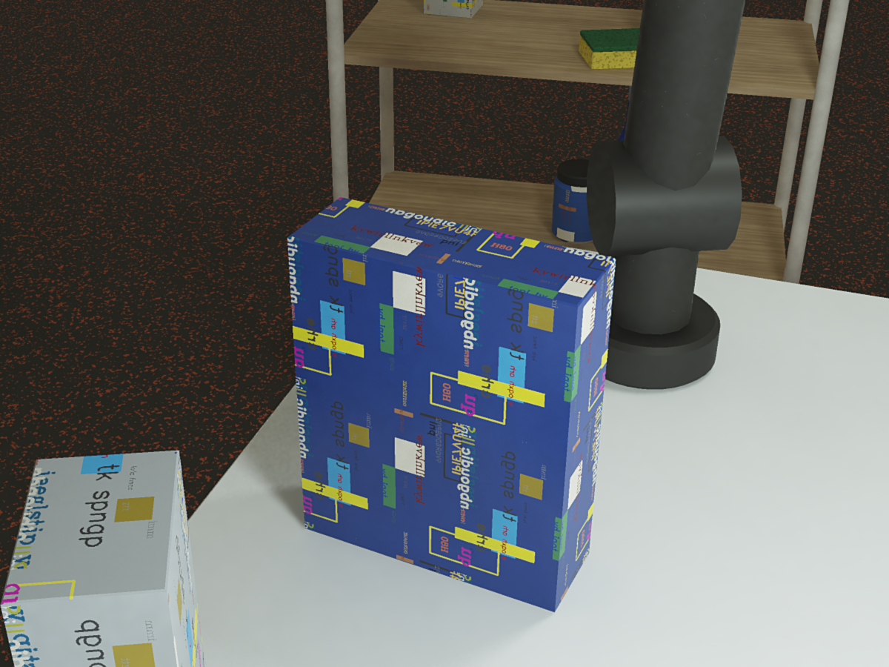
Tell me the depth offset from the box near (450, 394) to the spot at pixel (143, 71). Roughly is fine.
About 2.5m

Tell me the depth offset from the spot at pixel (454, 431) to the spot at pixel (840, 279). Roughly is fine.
About 1.6m

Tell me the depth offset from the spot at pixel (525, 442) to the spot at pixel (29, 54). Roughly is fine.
About 2.7m

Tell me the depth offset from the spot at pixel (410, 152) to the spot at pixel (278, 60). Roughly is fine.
About 0.5m

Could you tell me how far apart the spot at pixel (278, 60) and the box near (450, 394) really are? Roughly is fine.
About 2.8m

